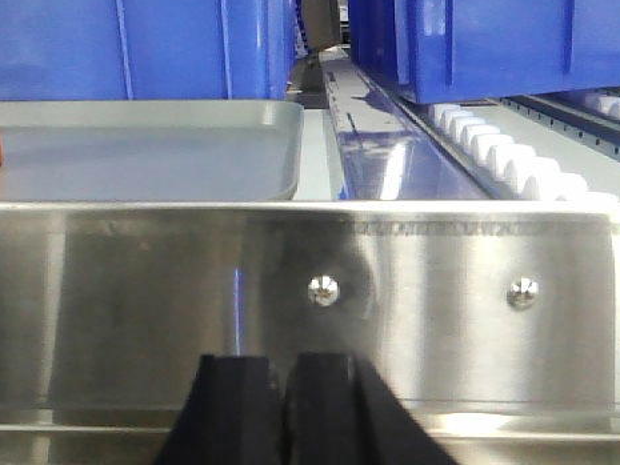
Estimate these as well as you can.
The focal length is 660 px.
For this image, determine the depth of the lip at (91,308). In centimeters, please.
19.5
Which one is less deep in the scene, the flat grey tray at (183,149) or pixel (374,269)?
pixel (374,269)
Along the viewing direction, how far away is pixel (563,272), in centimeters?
19.3
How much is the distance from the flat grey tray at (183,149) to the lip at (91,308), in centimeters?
17.5
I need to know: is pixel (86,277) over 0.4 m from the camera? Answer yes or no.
No.
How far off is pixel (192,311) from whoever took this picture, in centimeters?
19.6
